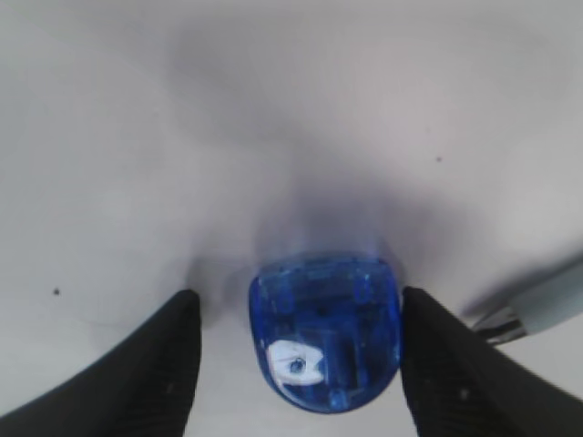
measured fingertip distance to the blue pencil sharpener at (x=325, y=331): 1.6 cm.
